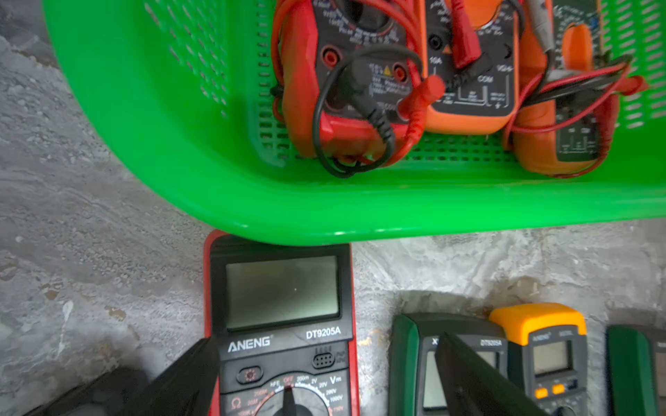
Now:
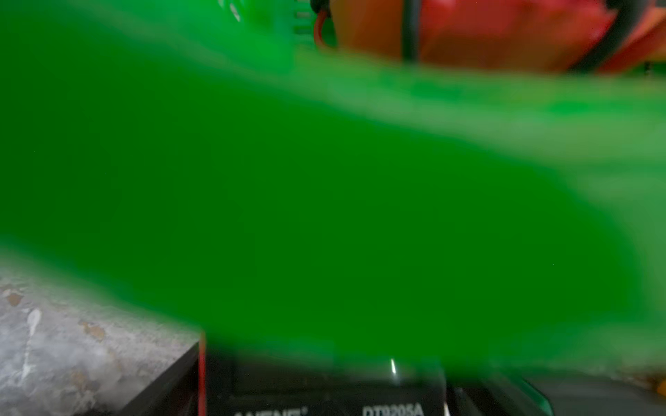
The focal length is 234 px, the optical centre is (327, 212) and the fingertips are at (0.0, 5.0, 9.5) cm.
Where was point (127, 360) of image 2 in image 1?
[143, 332]
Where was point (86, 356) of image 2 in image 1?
[111, 332]
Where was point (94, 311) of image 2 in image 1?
[116, 299]
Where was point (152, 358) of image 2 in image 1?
[162, 329]
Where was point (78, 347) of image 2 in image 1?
[104, 326]
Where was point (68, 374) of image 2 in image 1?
[96, 347]
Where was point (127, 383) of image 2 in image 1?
[143, 349]
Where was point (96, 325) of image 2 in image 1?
[118, 309]
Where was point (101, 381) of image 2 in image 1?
[123, 349]
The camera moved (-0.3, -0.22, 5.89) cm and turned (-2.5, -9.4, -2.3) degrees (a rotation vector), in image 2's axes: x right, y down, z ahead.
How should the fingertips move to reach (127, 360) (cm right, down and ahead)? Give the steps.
Match in image 1: (143, 332)
Lens distortion: small
Corrected for the turn = (143, 332) rotated by (2.5, 9.4, 2.3) degrees = (197, 302)
Shift in x = 197 - 127 = 70 px
Pixels from centre = 197 - 327 = -130 px
Depth = (focal length * move right - pixels from centre * move ahead) / shift = (234 * (-0.3) - (-130) * 5.89) / 70 = (-70.2 - (-765.7)) / 70 = 695.5 / 70 = 9.9 cm
Right of the camera: about -8.5 cm
Down from the camera: about 5.9 cm
Offset = (right, down, depth) - fingertips = (-8.5, 5.9, 9.9) - (0.0, 5.0, 9.5) = (-8.5, 0.9, 0.4) cm
Between the fingers? no
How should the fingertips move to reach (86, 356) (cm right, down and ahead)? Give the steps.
Match in image 1: (111, 332)
Lens distortion: small
Corrected for the turn = (111, 332) rotated by (2.5, 9.4, 2.3) degrees = (173, 299)
Shift in x = 173 - 86 = 87 px
Pixels from centre = 173 - 327 = -154 px
Depth = (focal length * move right - pixels from centre * move ahead) / shift = (234 * (-0.3) - (-154) * 5.89) / 87 = (-70.2 - (-907.06)) / 87 = 836.86 / 87 = 9.6 cm
Right of the camera: about -10.0 cm
Down from the camera: about 5.6 cm
Offset = (right, down, depth) - fingertips = (-10.0, 5.6, 9.6) - (0.0, 5.0, 9.5) = (-10.0, 0.6, 0.1) cm
Between the fingers? no
